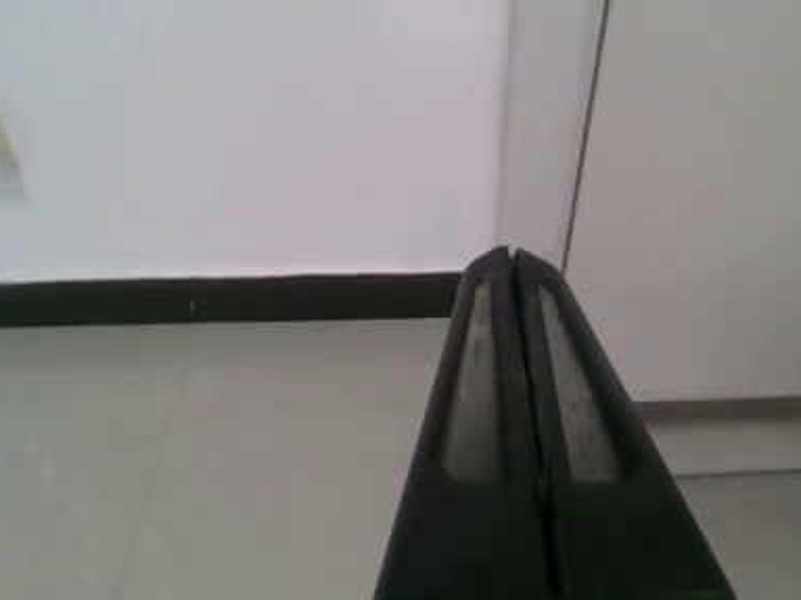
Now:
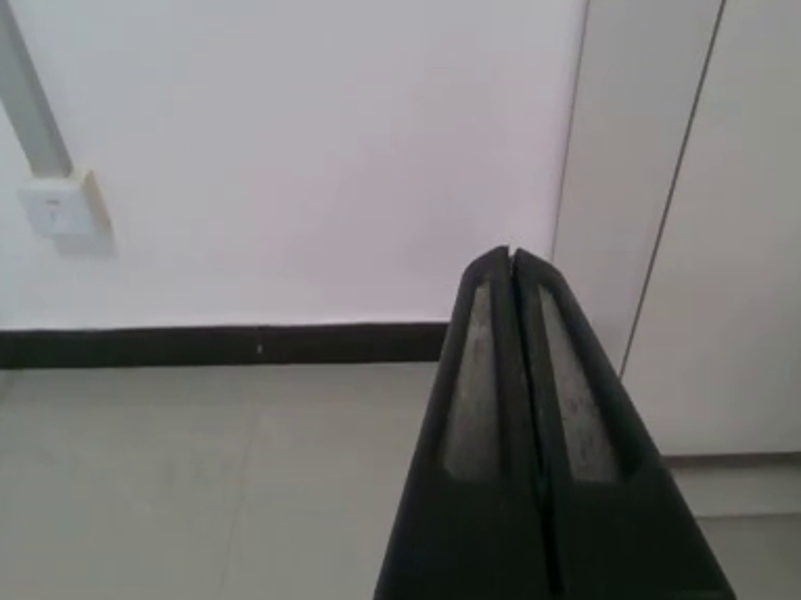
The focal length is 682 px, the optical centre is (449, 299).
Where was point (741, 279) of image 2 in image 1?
[685, 178]
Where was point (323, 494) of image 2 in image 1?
[249, 454]
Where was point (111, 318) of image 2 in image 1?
[25, 271]
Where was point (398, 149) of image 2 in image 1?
[323, 72]
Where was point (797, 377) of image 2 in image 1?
[757, 304]
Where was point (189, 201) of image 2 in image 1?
[98, 134]
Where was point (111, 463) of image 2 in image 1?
[19, 424]
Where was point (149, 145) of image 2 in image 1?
[48, 67]
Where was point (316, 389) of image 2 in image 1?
[249, 347]
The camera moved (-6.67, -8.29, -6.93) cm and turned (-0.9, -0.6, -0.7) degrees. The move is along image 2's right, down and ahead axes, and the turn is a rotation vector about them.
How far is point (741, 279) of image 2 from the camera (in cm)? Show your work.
Same point in image 1: (685, 178)
Lens distortion: small
Corrected for the turn = (685, 178) rotated by (0.9, 0.6, 0.7) degrees = (695, 169)
Shift in y = 169 − 279 = -110 px
Pixels from centre = 169 − 299 = -130 px
Depth = (focal length × move down − pixels from centre × move ahead) / shift = (682 × (-8.29) − (-130) × (-6.93)) / (-110) = (-5653.78 − 900.9) / (-110) = -6554.68 / (-110) = 59.6 cm
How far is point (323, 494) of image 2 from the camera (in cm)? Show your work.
Same point in image 1: (249, 454)
Lens distortion: small
Corrected for the turn = (249, 454) rotated by (0.9, 0.6, 0.7) degrees = (256, 440)
Shift in x = 256 − 323 = -67 px
Pixels from centre = 256 − 449 = -193 px
Depth = (focal length × move right − pixels from centre × move ahead) / shift = (682 × (-6.67) − (-193) × (-6.93)) / (-67) = (-4548.94 − 1337.49) / (-67) = -5886.43 / (-67) = 87.9 cm
